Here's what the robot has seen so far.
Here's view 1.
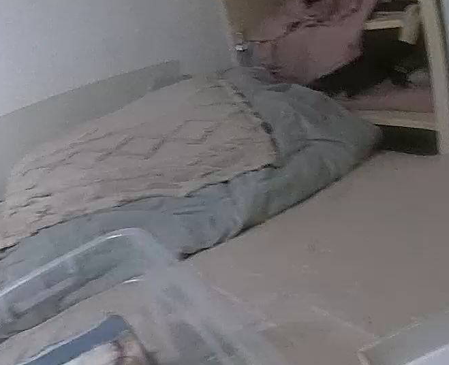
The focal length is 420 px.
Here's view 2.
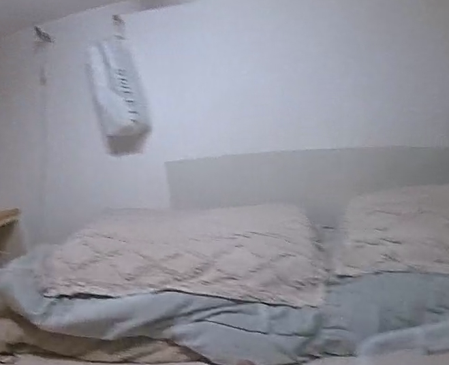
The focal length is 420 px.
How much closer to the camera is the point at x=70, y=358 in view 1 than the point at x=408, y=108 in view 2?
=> 27.3 in
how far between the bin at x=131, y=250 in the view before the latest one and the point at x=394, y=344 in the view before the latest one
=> approx. 12.4 in
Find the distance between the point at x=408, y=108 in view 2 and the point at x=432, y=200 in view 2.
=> approx. 15.7 in
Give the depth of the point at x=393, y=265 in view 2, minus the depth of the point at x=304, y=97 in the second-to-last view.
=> -8.8 in
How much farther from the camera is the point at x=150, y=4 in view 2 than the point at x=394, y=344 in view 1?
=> 34.0 in
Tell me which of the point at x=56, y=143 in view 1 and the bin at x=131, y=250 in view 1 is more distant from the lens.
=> the point at x=56, y=143 in view 1
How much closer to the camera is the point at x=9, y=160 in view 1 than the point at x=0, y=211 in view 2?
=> 7.8 in
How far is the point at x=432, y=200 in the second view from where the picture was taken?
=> approx. 39.5 in
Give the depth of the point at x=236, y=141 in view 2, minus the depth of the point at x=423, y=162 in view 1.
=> 15.0 in
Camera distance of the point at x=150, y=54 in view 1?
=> approx. 53.8 in
